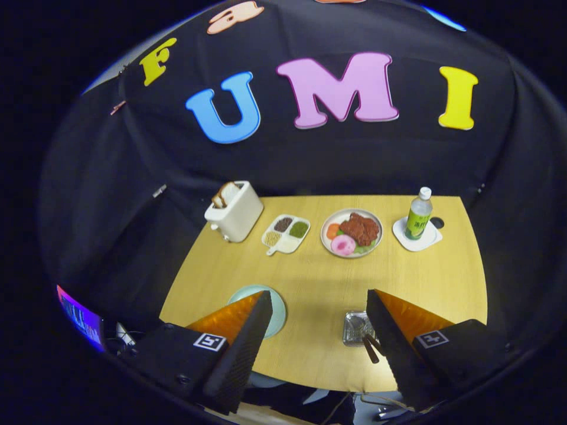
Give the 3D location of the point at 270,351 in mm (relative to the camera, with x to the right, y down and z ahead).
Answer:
(-62, 429, 398)

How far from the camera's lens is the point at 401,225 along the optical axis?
1.777 ft

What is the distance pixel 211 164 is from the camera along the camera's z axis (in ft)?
2.962

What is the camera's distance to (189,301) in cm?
62.3

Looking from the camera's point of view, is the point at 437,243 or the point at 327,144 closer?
the point at 437,243

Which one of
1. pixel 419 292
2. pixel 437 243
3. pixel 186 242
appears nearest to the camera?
pixel 419 292

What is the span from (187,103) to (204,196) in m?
0.653

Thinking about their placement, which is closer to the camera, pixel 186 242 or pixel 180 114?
pixel 180 114

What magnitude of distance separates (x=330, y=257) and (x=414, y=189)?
0.504m

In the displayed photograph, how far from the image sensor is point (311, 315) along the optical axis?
0.448 meters

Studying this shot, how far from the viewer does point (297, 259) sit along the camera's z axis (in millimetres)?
616

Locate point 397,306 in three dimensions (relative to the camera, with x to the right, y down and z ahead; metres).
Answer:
(0.071, 0.072, 0.096)

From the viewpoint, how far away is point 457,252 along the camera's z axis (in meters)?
0.391

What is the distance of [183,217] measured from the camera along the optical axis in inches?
46.36

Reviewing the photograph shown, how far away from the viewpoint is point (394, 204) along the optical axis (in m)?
0.644

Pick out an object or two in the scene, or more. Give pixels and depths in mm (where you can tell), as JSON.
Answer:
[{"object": "wooden table", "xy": [322, 283], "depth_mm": 514}, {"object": "cloth wall", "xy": [115, 195]}]

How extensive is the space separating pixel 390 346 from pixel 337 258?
1.657ft

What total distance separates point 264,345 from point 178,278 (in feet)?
1.779
